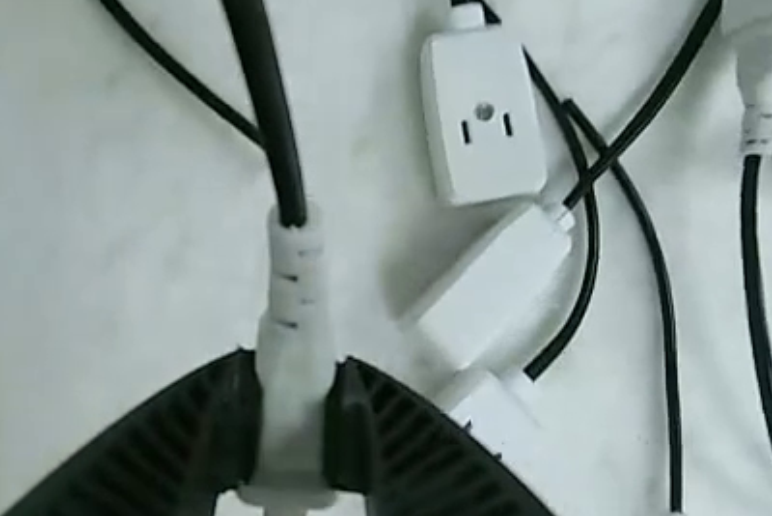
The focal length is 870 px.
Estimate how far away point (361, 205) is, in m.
0.267
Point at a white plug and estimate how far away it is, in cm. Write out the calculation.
Pixel: (485, 147)
Edge pixels: (461, 4), (495, 197)
Apparent size = √((495 - 461)² + (197 - 4)²) = 196 px
Real size ≈ 5.8 cm
Distance = focal length × real size / apparent size = 870 × 5.8 / 196 = 25.7 cm
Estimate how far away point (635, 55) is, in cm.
26.9
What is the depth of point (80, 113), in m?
0.271
